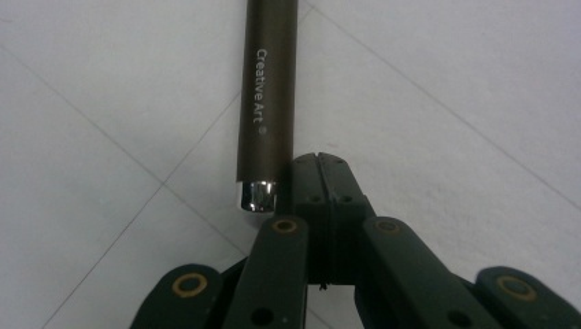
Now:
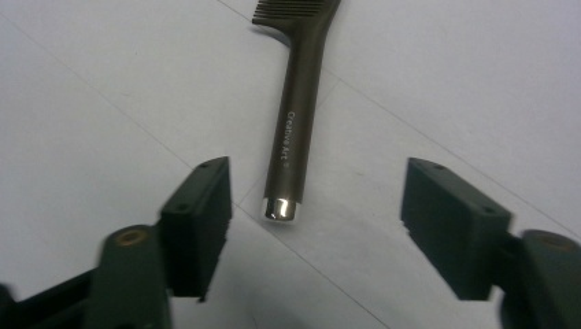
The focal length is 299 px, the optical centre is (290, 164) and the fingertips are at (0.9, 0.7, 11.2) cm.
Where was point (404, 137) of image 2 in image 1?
[398, 95]
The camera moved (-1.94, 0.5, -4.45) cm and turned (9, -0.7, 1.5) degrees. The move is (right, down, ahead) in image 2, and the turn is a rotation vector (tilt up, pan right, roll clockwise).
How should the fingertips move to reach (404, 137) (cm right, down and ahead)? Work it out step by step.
Match in image 1: (398, 95)
Lens distortion: small
Corrected for the turn = (398, 95) rotated by (-9, 0.7, -1.5) degrees = (398, 140)
Parallax in x = 398 - 404 = -6 px, too small to triangulate
Depth: about 16.4 cm
Right of the camera = (x - centre x) * depth / focal length = (404 - 290) * 16.4 / 299 = 6.3 cm
Down from the camera = (y - centre y) * depth / focal length = (137 - 164) * 16.4 / 299 = -1.5 cm
From the fingertips = (right, down, depth) - fingertips = (6.3, -1.5, 16.4) - (0.9, 0.7, 11.2) = (5.4, -2.2, 5.2) cm
Between the fingers? no
